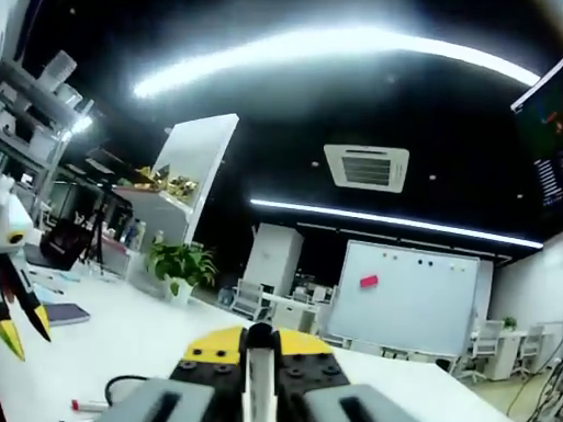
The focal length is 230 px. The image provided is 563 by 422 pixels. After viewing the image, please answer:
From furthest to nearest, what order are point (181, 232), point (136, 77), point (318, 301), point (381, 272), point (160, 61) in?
point (318, 301) > point (136, 77) > point (160, 61) > point (181, 232) > point (381, 272)

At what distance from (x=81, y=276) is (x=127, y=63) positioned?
2742mm

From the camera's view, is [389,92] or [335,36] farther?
[389,92]

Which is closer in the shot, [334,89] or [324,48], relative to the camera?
[324,48]

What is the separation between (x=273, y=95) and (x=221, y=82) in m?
0.609

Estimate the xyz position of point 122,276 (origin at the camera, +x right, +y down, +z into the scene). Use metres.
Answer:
(-0.835, 0.347, 0.975)

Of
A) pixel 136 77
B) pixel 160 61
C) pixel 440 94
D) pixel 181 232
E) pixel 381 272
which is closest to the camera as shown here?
pixel 381 272

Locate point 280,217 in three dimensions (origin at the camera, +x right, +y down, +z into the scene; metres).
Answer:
(-0.027, 0.172, 6.094)

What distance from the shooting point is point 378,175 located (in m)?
2.688

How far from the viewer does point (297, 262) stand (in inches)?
247.88

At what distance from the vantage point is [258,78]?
2.082m

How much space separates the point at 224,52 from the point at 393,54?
151.4cm

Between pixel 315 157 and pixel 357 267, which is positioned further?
pixel 315 157

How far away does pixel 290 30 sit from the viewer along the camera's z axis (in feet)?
5.001

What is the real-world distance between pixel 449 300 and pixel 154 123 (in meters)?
4.150

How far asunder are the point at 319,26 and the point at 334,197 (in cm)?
299.4

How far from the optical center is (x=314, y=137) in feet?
8.969

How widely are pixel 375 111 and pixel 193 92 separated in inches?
82.40

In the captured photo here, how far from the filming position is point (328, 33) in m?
1.301

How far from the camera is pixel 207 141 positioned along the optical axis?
1643 mm

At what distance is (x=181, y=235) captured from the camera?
1.374m

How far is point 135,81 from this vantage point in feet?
7.498

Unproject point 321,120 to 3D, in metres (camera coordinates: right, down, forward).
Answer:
(0.452, -1.016, 2.424)
